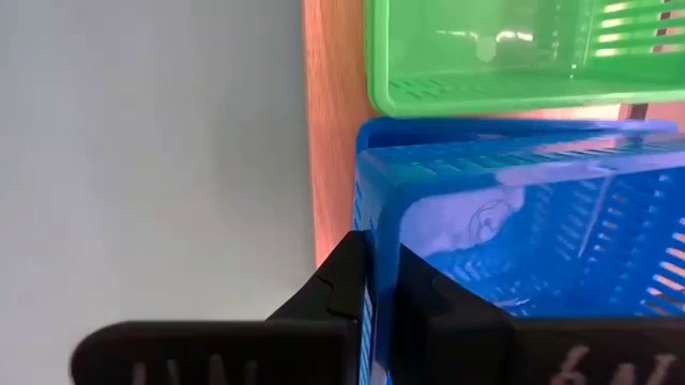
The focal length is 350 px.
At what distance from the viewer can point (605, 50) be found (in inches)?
7.12

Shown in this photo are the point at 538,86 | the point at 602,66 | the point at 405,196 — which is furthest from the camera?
the point at 602,66

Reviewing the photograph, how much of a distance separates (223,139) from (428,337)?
185 mm

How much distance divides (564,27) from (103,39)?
251 millimetres

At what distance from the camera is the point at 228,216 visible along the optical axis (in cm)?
22.7

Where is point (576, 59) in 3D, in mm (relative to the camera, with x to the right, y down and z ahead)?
(131, -74, 191)

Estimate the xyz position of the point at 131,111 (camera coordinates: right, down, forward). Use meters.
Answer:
(-0.120, -0.046, 0.198)

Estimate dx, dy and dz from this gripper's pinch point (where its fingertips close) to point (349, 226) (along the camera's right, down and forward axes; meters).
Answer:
(-0.005, 0.001, 0.085)

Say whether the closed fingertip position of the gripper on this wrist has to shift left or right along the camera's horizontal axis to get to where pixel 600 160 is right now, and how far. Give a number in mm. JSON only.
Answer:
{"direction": "right", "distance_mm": 55}

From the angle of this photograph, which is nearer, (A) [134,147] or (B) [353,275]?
(B) [353,275]

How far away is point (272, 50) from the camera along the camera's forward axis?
0.204 m

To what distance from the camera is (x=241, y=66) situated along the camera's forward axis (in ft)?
0.667

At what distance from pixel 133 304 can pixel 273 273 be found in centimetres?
9.4

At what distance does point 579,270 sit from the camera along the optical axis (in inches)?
6.98

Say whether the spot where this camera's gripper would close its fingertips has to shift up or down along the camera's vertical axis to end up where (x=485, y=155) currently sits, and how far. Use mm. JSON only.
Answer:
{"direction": "up", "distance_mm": 28}

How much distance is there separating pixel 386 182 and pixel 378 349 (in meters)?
0.039

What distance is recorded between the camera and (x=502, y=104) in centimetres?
12.2

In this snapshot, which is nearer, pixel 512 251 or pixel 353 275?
pixel 353 275

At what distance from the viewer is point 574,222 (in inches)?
6.70

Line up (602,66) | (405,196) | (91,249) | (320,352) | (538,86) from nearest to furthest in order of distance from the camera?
1. (320,352)
2. (405,196)
3. (538,86)
4. (602,66)
5. (91,249)

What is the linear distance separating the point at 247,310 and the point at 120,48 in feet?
0.601

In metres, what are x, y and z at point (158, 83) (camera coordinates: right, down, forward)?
(-0.103, -0.061, 0.197)

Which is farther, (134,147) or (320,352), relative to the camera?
(134,147)

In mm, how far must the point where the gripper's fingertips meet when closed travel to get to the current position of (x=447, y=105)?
56

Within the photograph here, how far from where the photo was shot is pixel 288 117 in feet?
0.712

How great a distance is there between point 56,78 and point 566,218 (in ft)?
0.902

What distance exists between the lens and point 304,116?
219 millimetres
